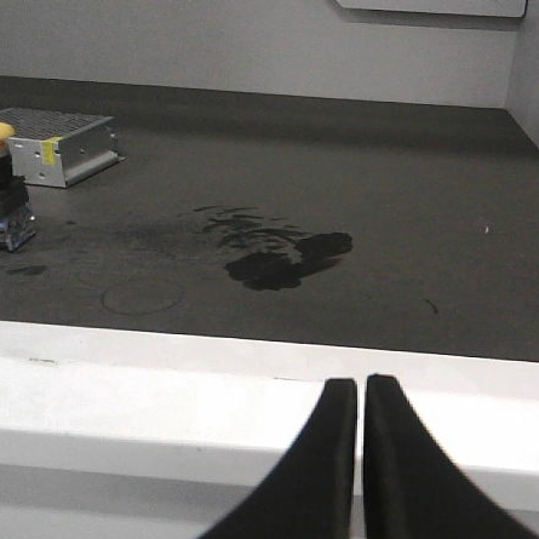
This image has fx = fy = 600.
If I'm looking through this camera, how far away is the dark stain at pixel (30,271)?
a) 0.37 m
b) 0.73 m
Answer: a) 0.37 m
Looking at the image, how far left or right of the fingertips is the dark stain at pixel (30,271)?
a) right: 0.20 m
b) left: 0.20 m
Answer: b) left: 0.20 m
